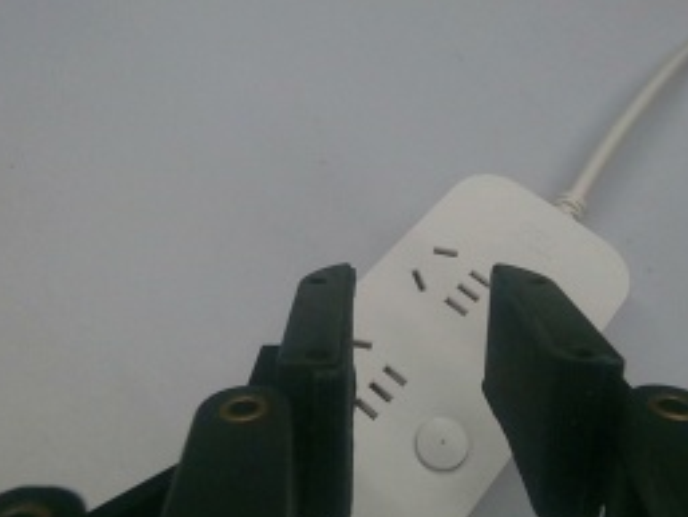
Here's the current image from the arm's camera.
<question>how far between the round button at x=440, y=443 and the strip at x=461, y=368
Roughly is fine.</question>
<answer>23 mm.</answer>
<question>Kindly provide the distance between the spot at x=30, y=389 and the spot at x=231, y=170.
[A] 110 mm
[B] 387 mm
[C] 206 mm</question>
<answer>[A]</answer>
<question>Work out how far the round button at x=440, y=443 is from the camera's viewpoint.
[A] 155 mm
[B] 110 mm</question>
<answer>[A]</answer>
